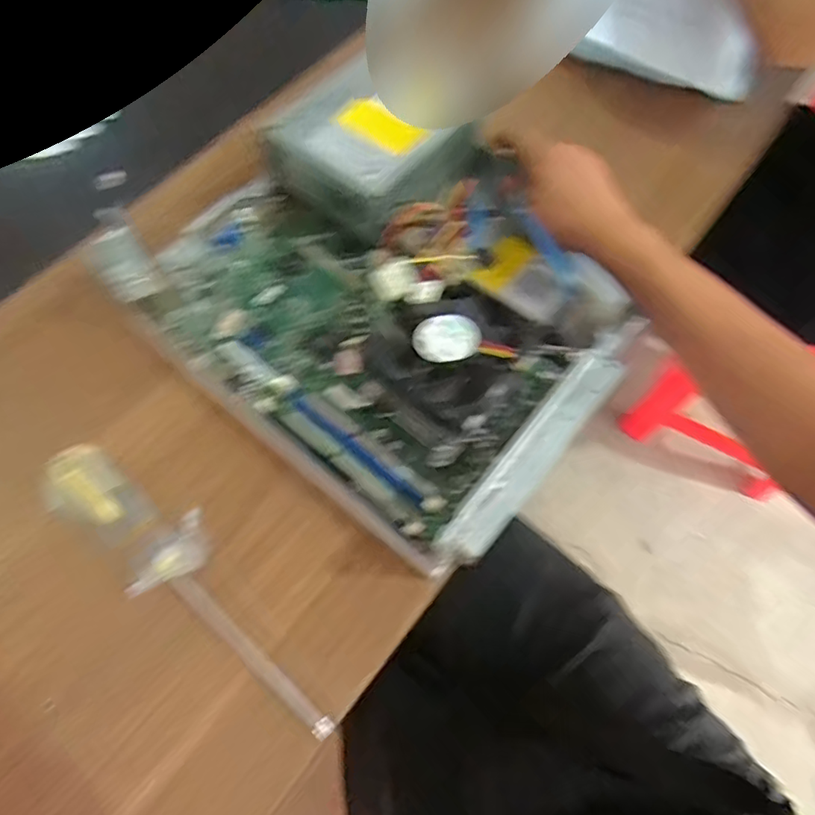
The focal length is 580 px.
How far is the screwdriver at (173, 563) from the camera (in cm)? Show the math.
Opposite edges: (66, 448), (332, 733)
Real span parallel to the image plane ~ 25.3 cm
Apparent span = sqrt((332 - 66)**2 + (733 - 448)**2) = 390 px
Depth = focal length * real span / apparent span = 580 * 25.3 / 390 = 37.6 cm
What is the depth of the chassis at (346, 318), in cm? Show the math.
Opposite edges: (103, 210), (494, 540)
Real span parallel to the image plane ~ 38.9 cm
Apparent span = sqrt((494 - 103)**2 + (540 - 210)**2) = 512 px
Depth = focal length * real span / apparent span = 580 * 38.9 / 512 = 44.1 cm
